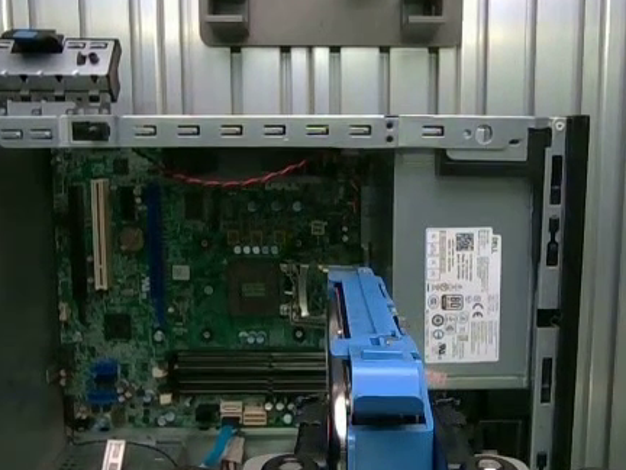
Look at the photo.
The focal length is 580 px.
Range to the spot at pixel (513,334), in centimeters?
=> 32.1 cm
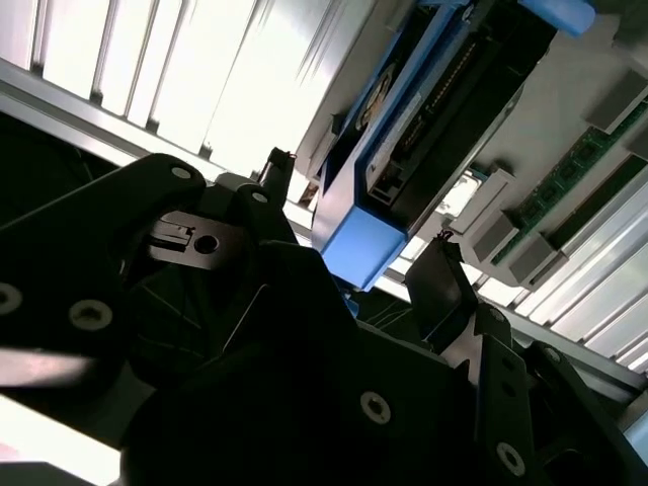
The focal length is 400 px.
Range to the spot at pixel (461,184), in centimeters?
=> 26.7 cm
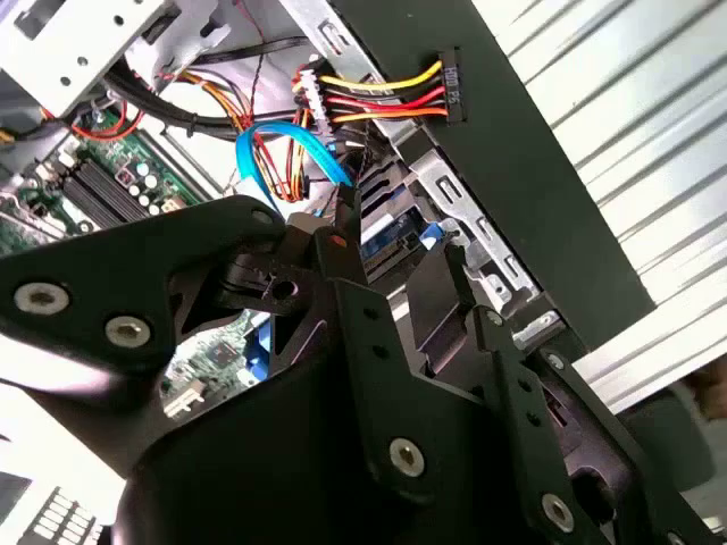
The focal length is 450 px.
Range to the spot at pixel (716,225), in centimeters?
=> 36.7 cm
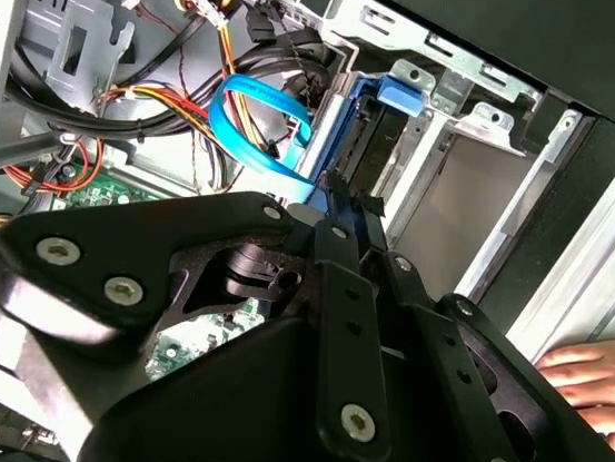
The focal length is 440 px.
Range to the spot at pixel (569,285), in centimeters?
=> 37.0 cm
